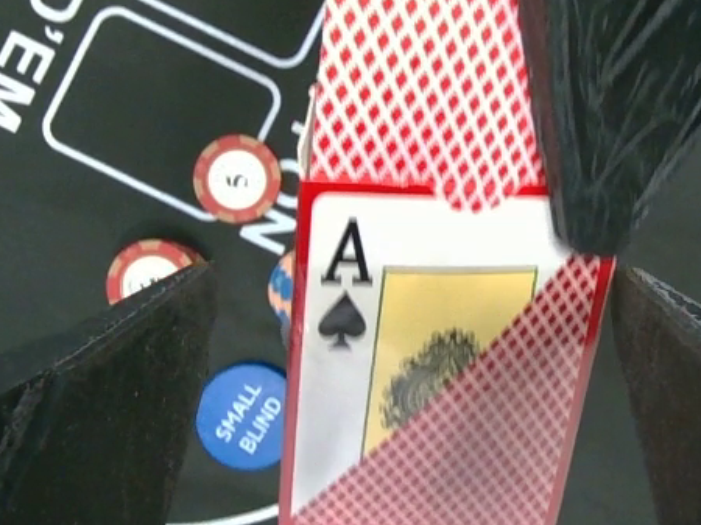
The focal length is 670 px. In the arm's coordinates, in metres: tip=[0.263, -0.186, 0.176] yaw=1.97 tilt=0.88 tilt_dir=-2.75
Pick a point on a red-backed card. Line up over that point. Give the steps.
Red-backed card: at (446, 306)
Going straight down, the gripper lands at: (413, 282)
Error right in the picture ≈ 0.007 m
Error up in the picture ≈ -0.002 m
Picture right, in the arm's axes = (cos(yaw), sin(yaw)) = (cos(1.97), sin(1.97)) = (-0.389, 0.921)
Picture up, in the arm's axes = (-sin(yaw), cos(yaw)) = (-0.921, -0.389)
Move = error right × picture right + error up × picture up = 0.007 × (-0.389, 0.921) + (-0.002) × (-0.921, -0.389) = (-0.001, 0.007) m
Target = tip + move = (0.263, -0.186) + (-0.001, 0.007) = (0.262, -0.179) m
Distance to move = √((-0.001)² + 0.007²) = 0.007 m
Lined up before the move (within 0.02 m)? 0.007 < 0.02, so yes
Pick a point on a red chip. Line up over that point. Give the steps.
Red chip: at (234, 175)
Going straight down, the gripper lands at: (413, 282)
Error right in the picture ≈ -0.086 m
Error up in the picture ≈ 0.029 m
Picture right, in the arm's axes = (cos(yaw), sin(yaw)) = (cos(1.97), sin(1.97)) = (-0.389, 0.921)
Picture up, in the arm's axes = (-sin(yaw), cos(yaw)) = (-0.921, -0.389)
Move = error right × picture right + error up × picture up = -0.086 × (-0.389, 0.921) + 0.029 × (-0.921, -0.389) = (0.007, -0.090) m
Target = tip + move = (0.263, -0.186) + (0.007, -0.090) = (0.270, -0.276) m
Distance to move = √(0.007² + (-0.090)²) = 0.090 m
Lined up before the move (within 0.02 m)? 0.090 ≥ 0.02, so no
